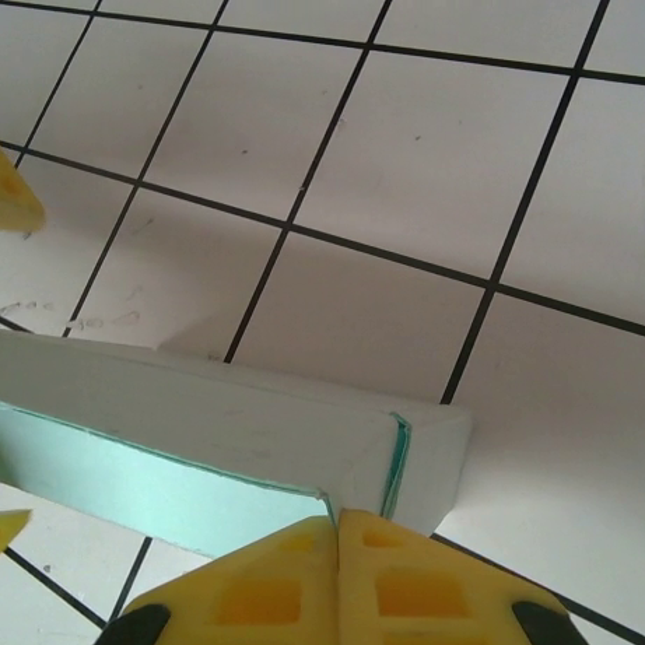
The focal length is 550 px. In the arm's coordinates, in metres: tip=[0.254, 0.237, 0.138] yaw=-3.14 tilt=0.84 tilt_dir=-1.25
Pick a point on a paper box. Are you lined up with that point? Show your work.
Paper box: at (157, 434)
Where the gripper would land if lowered vertically: (448, 532)
Gap right in the image ≈ -0.033 m
Gap up in the image ≈ 0.020 m
Image right, in the arm's axes = (cos(yaw), sin(yaw)) = (cos(-3.14), sin(-3.14)) = (-1.000, -0.002)
Image up, in the arm's axes = (-sin(yaw), cos(yaw)) = (0.002, -1.000)
Move = gap right × image right + gap up × image up = -0.033 × (-1.000, -0.002) + 0.020 × (0.002, -1.000) = (0.033, -0.020) m
New position = tip + move = (0.254, 0.237) + (0.033, -0.020) = (0.287, 0.217) m
Distance to move = √(0.033² + (-0.020)²) = 0.039 m
Lined up (within 0.02 m)? 0.039 ≥ 0.02, so no
